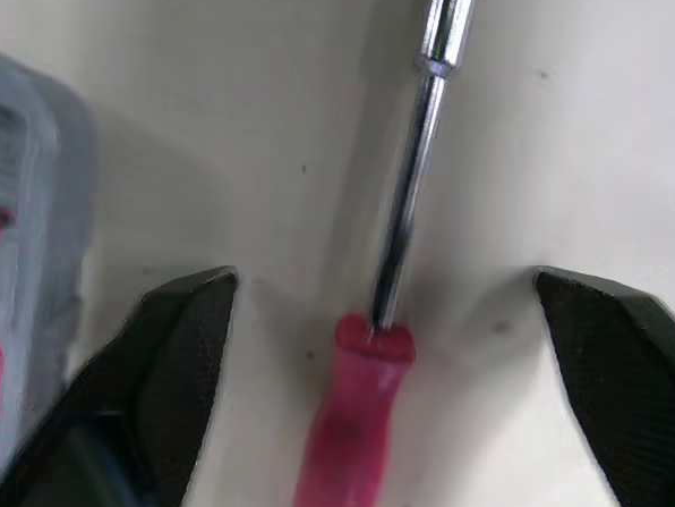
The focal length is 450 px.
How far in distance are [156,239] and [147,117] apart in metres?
0.03

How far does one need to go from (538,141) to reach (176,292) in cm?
7.5

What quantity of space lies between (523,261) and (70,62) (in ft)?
0.34

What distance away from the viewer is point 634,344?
0.224ft

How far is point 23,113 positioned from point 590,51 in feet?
0.35

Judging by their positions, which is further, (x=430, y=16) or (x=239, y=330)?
(x=239, y=330)

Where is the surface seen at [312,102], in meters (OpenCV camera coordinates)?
(-0.005, -0.031, 0.091)

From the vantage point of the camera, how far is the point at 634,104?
0.09 m

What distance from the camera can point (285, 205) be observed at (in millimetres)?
97

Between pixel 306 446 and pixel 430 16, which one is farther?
pixel 306 446

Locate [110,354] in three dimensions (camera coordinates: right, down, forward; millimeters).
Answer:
(-32, 14, 63)

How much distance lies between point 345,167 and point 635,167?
0.195 ft

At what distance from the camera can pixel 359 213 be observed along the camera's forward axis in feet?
0.31

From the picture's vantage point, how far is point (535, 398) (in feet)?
0.33

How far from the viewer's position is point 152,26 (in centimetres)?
8.9

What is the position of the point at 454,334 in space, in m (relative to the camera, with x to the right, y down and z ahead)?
(0.026, 0.018, 0.100)

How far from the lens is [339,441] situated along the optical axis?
9.8 cm

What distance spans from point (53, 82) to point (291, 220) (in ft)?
0.18

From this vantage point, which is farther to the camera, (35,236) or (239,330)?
(239,330)

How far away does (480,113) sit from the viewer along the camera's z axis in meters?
0.09

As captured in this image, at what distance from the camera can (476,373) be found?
101 millimetres
